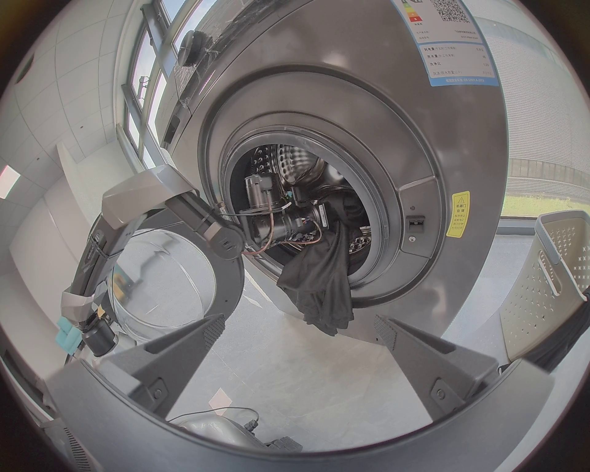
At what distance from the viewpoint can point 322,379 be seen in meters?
0.403

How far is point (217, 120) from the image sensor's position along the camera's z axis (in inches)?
7.92

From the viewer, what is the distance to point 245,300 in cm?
84.2

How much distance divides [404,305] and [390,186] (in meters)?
0.226

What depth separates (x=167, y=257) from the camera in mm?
322

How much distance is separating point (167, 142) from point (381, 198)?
478mm

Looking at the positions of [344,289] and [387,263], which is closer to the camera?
[387,263]

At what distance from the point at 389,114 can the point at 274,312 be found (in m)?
0.786

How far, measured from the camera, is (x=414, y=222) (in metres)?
0.160

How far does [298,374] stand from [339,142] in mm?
649

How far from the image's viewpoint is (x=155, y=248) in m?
0.304

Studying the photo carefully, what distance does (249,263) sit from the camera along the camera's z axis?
482 mm

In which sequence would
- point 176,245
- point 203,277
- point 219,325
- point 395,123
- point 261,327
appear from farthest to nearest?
point 261,327 > point 203,277 > point 176,245 > point 395,123 > point 219,325

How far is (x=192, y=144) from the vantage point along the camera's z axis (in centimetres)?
25.8

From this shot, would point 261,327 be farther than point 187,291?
Yes

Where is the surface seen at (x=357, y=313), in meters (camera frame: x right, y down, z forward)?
(0.149, 0.186, 0.343)

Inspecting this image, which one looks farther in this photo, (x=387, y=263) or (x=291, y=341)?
(x=291, y=341)

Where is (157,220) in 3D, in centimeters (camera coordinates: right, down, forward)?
(-31.3, -3.4, 29.2)

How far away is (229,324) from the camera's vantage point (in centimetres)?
73.3

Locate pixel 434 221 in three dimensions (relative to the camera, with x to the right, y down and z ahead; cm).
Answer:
(15.5, -1.5, 14.2)

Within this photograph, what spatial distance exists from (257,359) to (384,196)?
707 millimetres

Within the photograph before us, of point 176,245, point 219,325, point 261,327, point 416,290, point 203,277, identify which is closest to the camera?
point 219,325

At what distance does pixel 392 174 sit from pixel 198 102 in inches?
11.67
